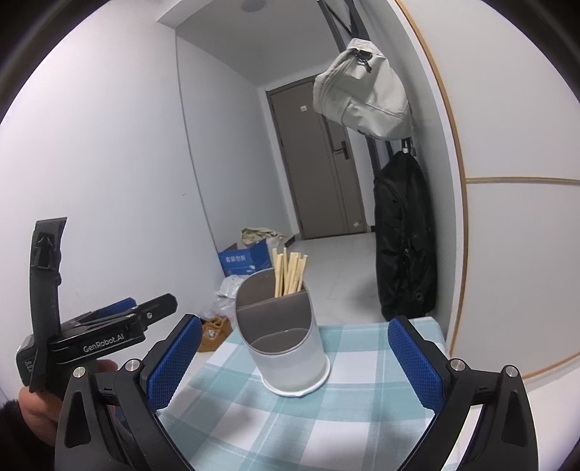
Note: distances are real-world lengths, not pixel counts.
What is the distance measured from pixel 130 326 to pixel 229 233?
1.64m

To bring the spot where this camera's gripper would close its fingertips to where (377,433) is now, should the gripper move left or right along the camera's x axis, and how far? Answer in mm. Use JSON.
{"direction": "right", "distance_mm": 97}

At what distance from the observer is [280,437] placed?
220 mm

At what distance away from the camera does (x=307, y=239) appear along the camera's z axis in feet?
9.29

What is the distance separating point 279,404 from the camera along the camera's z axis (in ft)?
0.92

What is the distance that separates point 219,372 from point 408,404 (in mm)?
331

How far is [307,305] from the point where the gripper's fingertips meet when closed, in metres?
0.18

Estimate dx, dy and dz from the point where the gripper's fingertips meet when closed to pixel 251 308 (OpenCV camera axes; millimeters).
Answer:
(-67, 45, 182)

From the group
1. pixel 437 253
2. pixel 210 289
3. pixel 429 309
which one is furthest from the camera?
pixel 210 289

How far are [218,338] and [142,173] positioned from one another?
1004 mm

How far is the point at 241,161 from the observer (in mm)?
1919

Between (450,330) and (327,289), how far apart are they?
1.13 meters

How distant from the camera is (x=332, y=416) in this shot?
240 mm

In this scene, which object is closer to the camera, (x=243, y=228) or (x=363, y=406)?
(x=363, y=406)

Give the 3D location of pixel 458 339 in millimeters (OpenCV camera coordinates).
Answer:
(341, 186, 357)

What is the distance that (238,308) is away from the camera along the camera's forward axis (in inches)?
12.25

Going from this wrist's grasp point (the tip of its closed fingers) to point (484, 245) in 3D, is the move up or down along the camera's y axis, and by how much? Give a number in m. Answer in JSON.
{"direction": "up", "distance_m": 0.046}

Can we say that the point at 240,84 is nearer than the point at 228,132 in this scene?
No

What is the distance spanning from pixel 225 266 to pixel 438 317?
1389 millimetres

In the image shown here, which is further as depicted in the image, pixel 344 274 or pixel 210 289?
pixel 344 274

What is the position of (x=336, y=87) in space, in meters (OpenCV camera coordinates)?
(0.081, -0.339, 0.365)

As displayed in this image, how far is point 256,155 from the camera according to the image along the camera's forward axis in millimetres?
2168

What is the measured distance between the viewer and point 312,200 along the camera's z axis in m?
2.64

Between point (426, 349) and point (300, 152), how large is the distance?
2.68 metres

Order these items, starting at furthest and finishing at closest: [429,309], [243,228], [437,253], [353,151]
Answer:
[353,151], [243,228], [429,309], [437,253]

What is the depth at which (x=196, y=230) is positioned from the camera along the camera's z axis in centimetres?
136.6

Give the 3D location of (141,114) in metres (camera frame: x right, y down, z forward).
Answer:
(-0.938, -0.828, 0.911)
